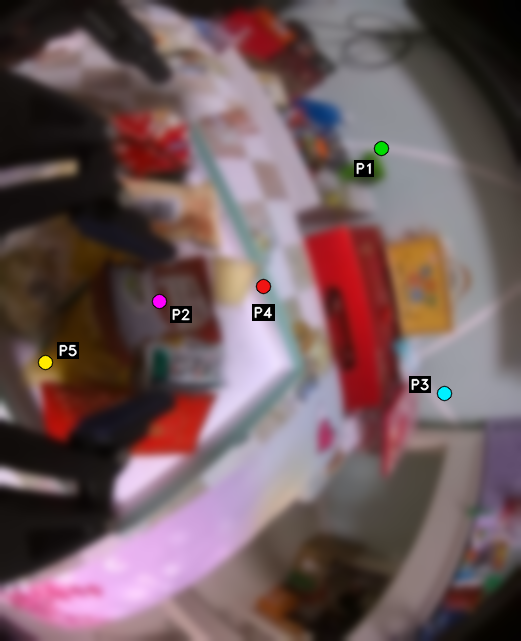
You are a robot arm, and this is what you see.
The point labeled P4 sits 23.5 centimeters from the camera.
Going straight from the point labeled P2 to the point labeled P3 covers 73.3 centimeters.
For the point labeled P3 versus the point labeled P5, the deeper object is the point labeled P3.
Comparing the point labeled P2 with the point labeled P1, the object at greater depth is the point labeled P1.
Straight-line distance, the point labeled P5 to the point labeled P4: 19.3 centimeters.
